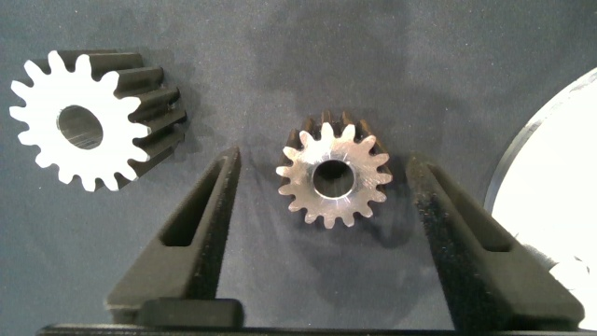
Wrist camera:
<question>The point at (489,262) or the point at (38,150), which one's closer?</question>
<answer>point at (489,262)</answer>
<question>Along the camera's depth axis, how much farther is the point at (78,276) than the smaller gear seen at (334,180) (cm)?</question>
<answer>4.0</answer>
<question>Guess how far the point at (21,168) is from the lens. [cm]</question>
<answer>15.0</answer>
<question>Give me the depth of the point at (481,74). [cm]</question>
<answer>11.8</answer>
